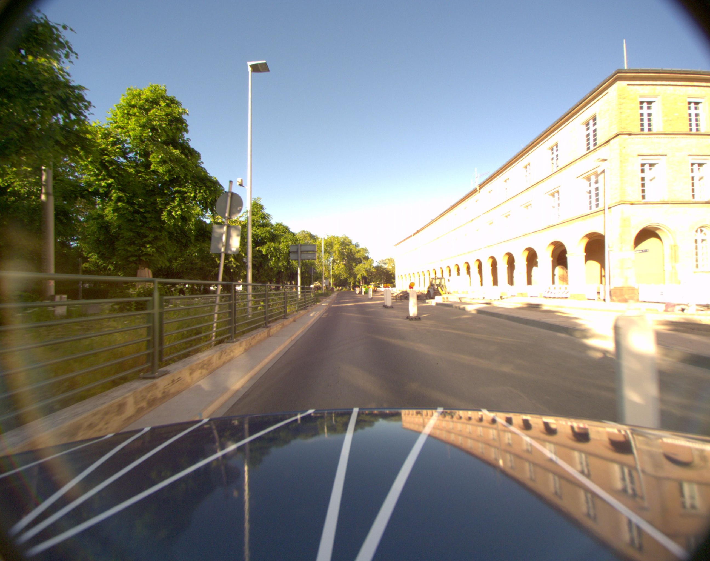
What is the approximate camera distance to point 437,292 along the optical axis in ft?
76.4

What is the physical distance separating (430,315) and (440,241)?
35661 millimetres

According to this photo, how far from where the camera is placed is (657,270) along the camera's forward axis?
619 inches

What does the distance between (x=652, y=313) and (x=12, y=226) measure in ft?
96.9

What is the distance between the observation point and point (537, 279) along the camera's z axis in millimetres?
26054

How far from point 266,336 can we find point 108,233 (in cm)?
1854

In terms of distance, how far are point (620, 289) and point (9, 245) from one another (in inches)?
1280

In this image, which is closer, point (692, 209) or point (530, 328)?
point (530, 328)

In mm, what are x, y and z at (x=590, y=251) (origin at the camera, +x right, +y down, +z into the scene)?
(18971, -2578, 20201)

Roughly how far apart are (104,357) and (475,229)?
36.0 meters

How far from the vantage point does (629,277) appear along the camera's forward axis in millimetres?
14682

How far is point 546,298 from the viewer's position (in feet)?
68.4

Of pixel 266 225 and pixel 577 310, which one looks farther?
pixel 266 225

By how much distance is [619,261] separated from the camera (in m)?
14.8

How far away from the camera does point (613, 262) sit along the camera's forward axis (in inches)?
602

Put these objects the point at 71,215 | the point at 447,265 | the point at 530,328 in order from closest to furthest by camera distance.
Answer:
the point at 530,328 < the point at 71,215 < the point at 447,265

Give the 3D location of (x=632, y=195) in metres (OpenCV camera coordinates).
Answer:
(16.44, -5.25, 14.87)

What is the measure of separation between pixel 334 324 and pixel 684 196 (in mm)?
22070

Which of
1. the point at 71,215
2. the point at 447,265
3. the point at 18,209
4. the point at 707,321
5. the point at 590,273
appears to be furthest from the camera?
the point at 447,265

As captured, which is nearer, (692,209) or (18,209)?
(18,209)

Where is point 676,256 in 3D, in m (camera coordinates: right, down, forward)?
(18.96, -1.58, 14.78)

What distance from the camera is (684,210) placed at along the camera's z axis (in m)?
14.8

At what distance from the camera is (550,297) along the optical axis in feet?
66.9
